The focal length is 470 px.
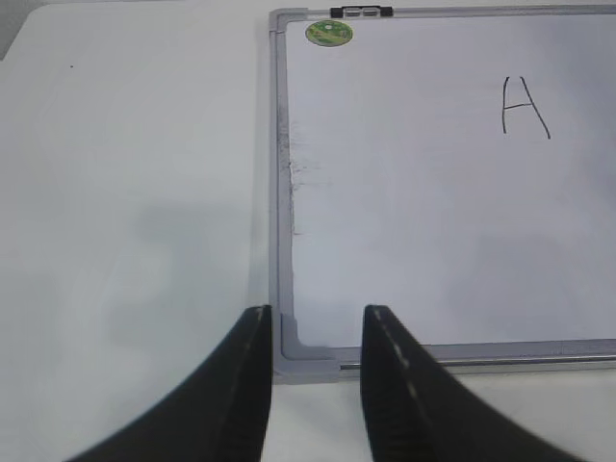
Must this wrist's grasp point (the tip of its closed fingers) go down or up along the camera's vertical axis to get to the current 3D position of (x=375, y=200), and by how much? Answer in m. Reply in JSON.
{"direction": "up", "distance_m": 0.044}

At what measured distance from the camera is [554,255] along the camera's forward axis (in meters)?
0.37

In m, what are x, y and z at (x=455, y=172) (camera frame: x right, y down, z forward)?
(0.134, -0.038, 0.430)

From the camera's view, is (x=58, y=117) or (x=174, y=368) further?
(x=58, y=117)

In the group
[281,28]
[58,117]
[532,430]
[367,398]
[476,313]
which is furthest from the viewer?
[281,28]

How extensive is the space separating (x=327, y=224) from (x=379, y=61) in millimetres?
243

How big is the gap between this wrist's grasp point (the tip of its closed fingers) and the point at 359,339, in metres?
0.22

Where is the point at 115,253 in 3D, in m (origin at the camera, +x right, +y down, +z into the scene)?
(-0.153, 0.031, 0.377)

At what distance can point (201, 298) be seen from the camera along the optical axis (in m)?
0.35

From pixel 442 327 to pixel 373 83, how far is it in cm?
28.6

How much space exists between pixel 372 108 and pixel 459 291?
8.61 inches

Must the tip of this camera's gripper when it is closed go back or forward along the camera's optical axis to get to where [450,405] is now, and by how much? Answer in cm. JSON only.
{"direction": "back", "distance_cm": 4.6}

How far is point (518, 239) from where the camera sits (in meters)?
0.38

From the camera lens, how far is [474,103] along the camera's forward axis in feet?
1.61

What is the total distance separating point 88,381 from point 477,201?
0.33 metres

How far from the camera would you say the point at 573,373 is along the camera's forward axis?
31.9 cm

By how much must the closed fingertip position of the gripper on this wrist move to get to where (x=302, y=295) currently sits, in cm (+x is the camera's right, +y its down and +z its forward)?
(-0.6, 2.8, 23.1)

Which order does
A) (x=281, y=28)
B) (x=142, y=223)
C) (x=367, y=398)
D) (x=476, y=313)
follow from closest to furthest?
(x=367, y=398)
(x=476, y=313)
(x=142, y=223)
(x=281, y=28)

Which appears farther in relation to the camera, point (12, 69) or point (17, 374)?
point (12, 69)

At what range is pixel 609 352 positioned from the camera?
0.32m

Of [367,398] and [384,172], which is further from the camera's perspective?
[384,172]

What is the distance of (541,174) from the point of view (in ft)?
1.41

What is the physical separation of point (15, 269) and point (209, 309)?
0.16 meters

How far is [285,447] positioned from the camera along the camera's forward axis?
0.947 feet

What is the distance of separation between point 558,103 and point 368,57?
207mm

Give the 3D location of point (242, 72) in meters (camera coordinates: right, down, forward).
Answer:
(-0.073, -0.158, 0.528)

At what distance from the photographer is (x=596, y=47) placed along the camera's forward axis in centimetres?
55.7
